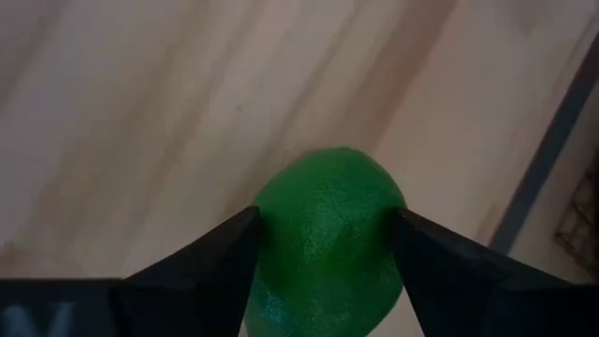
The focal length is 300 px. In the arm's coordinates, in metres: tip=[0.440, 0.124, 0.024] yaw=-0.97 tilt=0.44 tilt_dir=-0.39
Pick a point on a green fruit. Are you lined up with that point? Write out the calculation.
Green fruit: pixel (328, 286)
Spot straight below the gripper: (329, 224)
Gap right in the image ≈ -0.005 m
Gap up in the image ≈ -0.017 m
Image right, in the arm's axes = (cos(yaw), sin(yaw)) = (cos(-0.97), sin(-0.97)) = (0.565, -0.825)
Image up, in the arm's axes = (-sin(yaw), cos(yaw)) = (0.825, 0.565)
Move = gap right * image right + gap up * image up = -0.005 * (0.565, -0.825) + (-0.017) * (0.825, 0.565) = (-0.017, -0.005) m
Goal = tip + move = (0.440, 0.124) + (-0.017, -0.005) = (0.423, 0.119) m
Length of the move = sqrt((-0.017)^2 + (-0.005)^2) = 0.018 m
Lined up (within 0.02 m)? 0.018 < 0.02, so yes
